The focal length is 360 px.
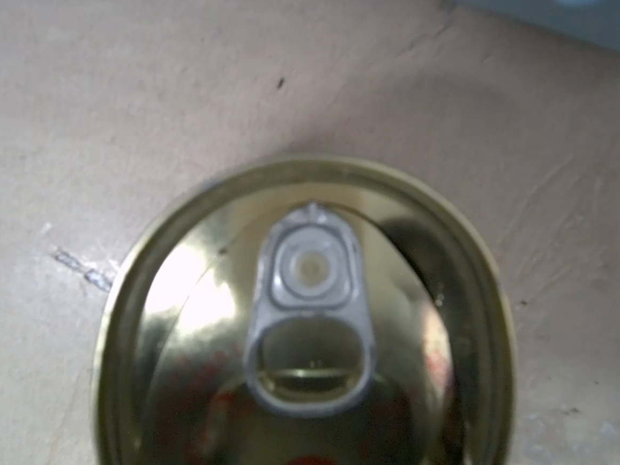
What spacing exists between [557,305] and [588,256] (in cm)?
1.6

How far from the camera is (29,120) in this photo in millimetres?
93

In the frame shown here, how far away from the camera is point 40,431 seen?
0.109m

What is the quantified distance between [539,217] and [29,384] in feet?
0.512

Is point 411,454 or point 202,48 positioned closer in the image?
point 411,454

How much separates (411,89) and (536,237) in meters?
0.053

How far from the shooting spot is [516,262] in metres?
0.105

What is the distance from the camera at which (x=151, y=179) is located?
9.7 cm

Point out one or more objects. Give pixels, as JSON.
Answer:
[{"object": "pull-tab lid", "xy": [306, 366]}]

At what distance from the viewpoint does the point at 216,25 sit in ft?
0.297

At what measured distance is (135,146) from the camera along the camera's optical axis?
0.095 meters

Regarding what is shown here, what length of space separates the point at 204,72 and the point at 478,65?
0.070 meters

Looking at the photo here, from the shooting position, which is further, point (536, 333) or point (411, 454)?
point (536, 333)

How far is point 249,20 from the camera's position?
3.57 inches

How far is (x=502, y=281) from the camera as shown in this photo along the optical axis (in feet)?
0.347

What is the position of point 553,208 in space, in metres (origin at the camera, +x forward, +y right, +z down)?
(0.102, 0.068, -0.006)

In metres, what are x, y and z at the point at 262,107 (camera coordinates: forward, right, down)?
(0.094, -0.012, -0.030)

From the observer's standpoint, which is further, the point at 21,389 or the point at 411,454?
the point at 21,389
